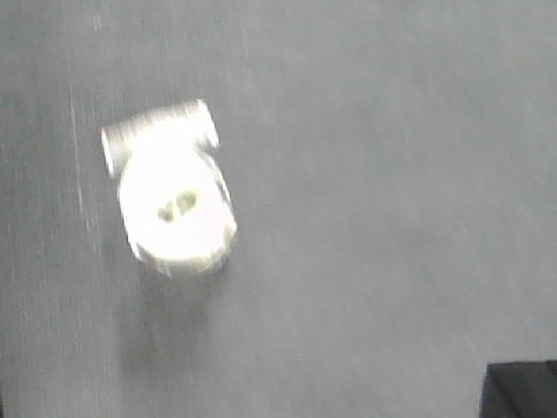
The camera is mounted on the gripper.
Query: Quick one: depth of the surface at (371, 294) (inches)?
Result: Approximately 12.5 in.
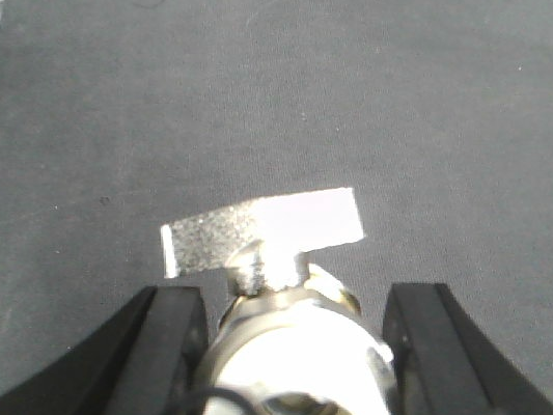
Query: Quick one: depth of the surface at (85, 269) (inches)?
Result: Approximately 17.9 in.
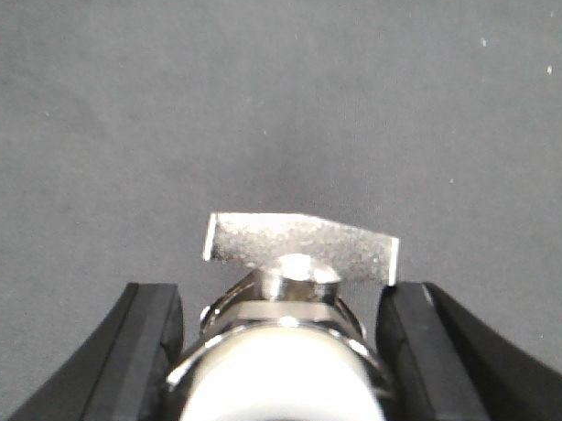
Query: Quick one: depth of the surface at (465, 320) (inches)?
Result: Approximately 3.8 in.
